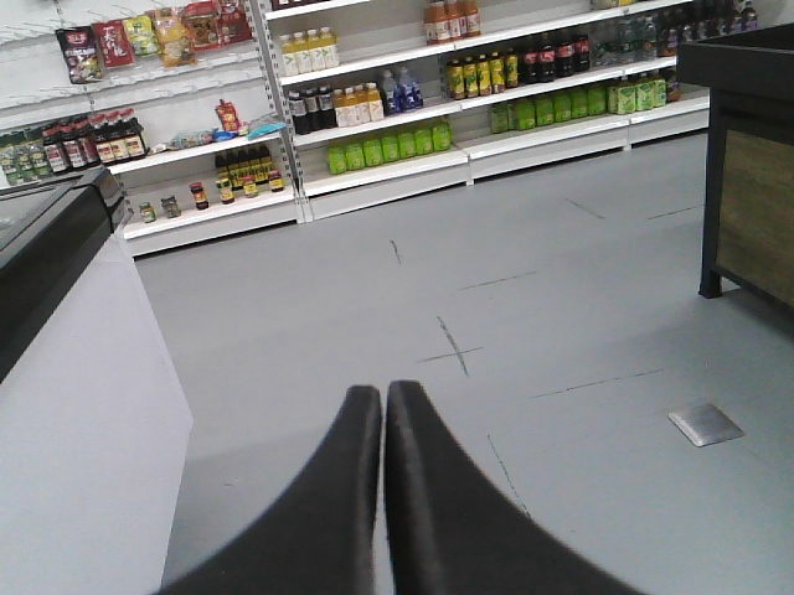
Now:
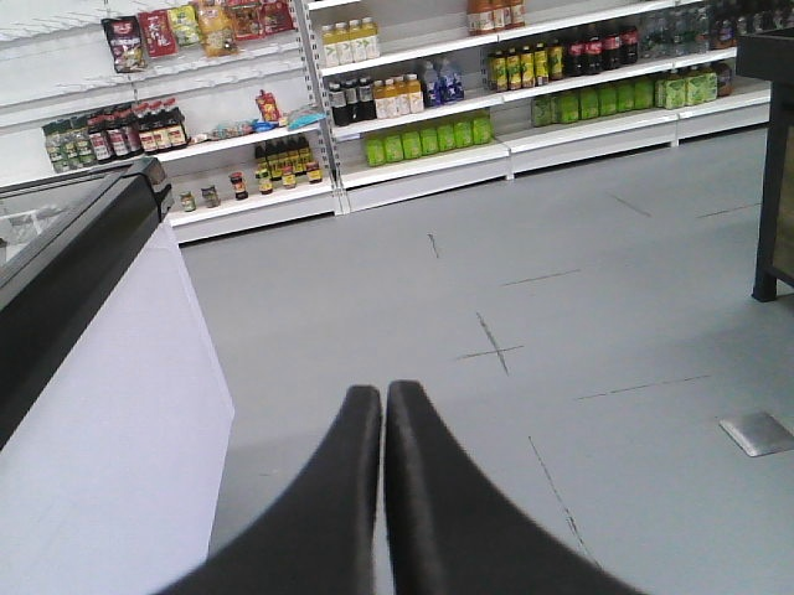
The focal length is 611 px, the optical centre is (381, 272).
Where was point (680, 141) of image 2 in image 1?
[632, 146]
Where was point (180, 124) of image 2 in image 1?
[138, 134]
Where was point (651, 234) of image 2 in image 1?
[605, 236]
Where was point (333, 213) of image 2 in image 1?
[295, 222]
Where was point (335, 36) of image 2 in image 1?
[294, 46]
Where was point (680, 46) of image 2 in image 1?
[629, 54]
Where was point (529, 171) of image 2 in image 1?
[488, 177]
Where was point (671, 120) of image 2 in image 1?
[623, 125]
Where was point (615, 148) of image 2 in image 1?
[571, 153]
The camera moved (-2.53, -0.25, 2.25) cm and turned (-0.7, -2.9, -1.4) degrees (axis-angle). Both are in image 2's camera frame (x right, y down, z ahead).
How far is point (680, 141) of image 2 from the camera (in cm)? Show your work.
Same point in image 1: (632, 146)
Lens distortion: small
Without the rotation = (632, 146) rotated by (0.7, 2.9, 1.4) degrees = (673, 142)
Disparity in x = 673 - 680 = -7 px, too small to triangulate
Depth by eye ≈ 336.3 cm
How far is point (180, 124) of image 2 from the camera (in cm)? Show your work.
Same point in image 1: (138, 134)
Lens distortion: small
Without the rotation = (138, 134) rotated by (0.7, 2.9, 1.4) degrees = (176, 123)
Disparity in x = 176 - 180 = -4 px, too small to triangulate
Depth by eye ≈ 313.0 cm
